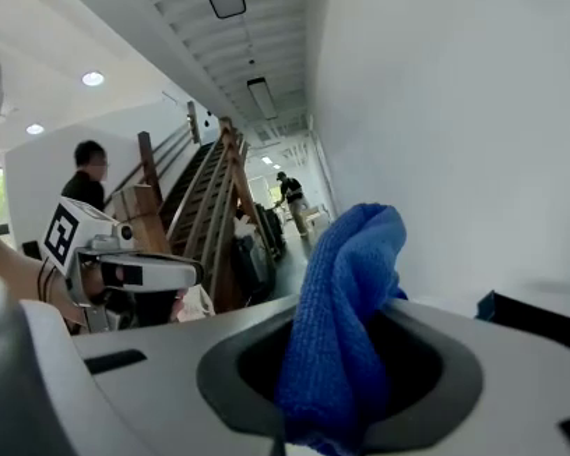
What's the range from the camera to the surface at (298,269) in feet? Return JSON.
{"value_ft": 9.9}
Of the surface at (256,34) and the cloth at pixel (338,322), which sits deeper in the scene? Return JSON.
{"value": "surface at (256,34)"}
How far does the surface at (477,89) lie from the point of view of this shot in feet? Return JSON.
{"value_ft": 0.8}
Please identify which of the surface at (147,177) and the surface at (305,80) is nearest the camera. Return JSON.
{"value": "surface at (305,80)"}
